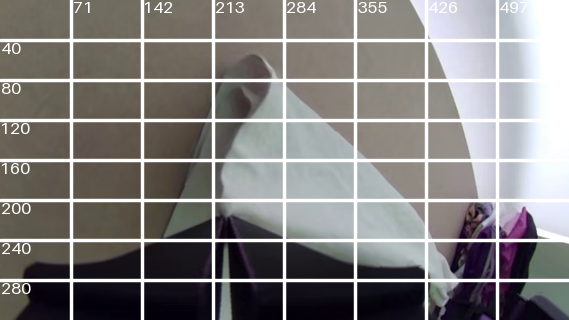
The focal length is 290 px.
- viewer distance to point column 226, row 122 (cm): 16.8
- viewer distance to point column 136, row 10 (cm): 12.5
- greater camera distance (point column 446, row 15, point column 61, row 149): point column 446, row 15
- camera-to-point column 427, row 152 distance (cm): 37.4
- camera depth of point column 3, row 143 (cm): 9.1
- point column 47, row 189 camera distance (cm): 10.9
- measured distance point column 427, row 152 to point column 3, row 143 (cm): 44.1
